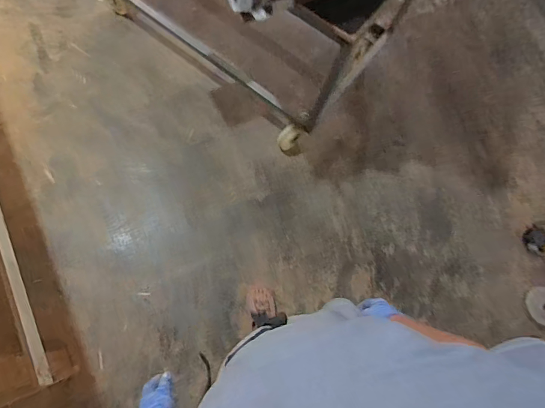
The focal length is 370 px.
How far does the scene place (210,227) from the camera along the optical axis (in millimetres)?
1486

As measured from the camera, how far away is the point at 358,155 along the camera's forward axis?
1.63m

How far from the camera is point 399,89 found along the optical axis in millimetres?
1587

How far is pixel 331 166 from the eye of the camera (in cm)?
156.7

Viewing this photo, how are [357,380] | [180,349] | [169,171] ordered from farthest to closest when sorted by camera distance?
[169,171]
[180,349]
[357,380]

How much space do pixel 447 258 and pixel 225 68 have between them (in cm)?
115.9

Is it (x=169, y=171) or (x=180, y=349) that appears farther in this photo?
(x=169, y=171)

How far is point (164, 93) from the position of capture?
155.6cm

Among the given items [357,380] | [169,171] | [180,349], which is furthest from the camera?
[169,171]

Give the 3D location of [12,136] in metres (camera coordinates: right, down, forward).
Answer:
(-1.048, -0.273, 1.435)

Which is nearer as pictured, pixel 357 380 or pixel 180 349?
pixel 357 380

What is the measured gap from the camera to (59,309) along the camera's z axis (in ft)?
4.30

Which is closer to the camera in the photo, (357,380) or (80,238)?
(357,380)

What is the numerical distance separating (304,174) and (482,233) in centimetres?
70.6

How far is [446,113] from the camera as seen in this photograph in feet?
5.42

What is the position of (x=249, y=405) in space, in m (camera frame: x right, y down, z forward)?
(-0.019, 0.167, 0.309)

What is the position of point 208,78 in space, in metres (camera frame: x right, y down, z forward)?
(-0.283, -0.547, 1.621)

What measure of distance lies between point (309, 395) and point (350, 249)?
3.977 feet

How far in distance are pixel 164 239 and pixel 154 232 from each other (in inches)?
1.89

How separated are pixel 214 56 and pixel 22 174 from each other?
0.90 m

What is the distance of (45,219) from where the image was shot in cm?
139.8

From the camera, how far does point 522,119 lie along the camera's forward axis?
64.97 inches

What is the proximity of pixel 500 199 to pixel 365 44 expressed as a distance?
2.781 feet
